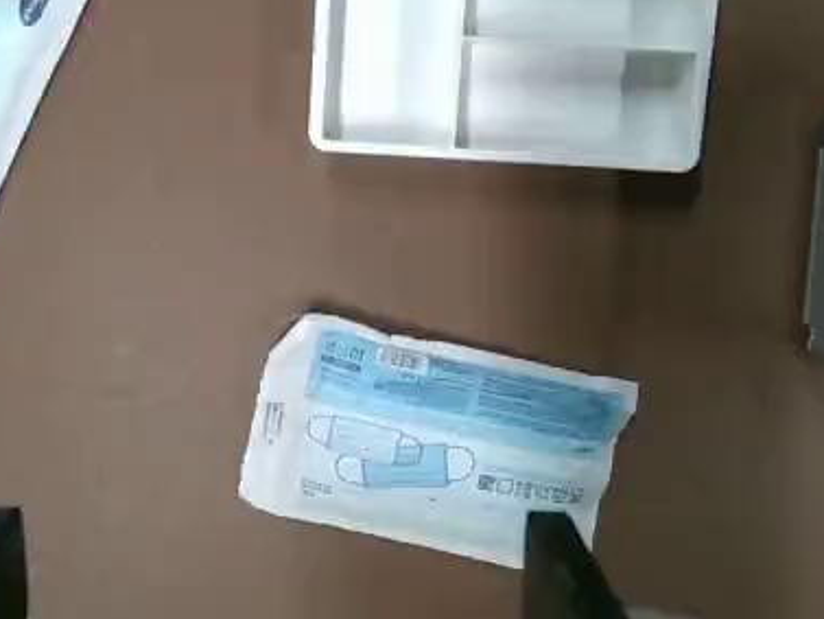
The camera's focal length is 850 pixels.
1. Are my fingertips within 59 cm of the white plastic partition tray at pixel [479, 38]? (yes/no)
yes
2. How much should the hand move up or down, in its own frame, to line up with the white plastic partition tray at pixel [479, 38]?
up by 13.3 cm
